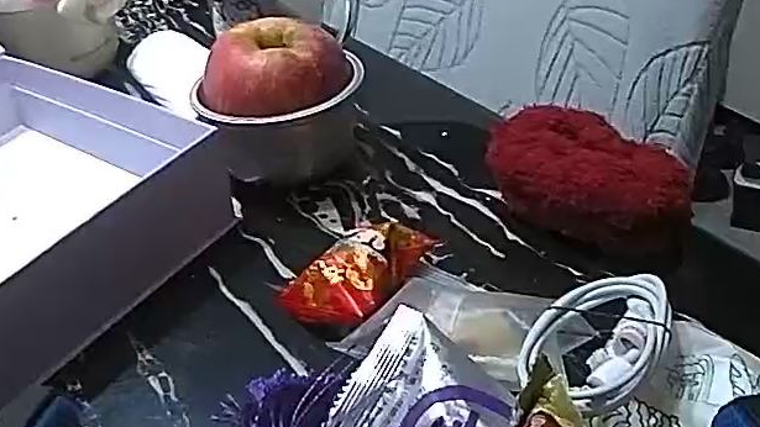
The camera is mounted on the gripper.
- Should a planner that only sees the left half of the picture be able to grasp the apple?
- yes
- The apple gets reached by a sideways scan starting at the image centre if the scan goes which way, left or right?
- left
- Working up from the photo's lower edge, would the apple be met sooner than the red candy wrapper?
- no
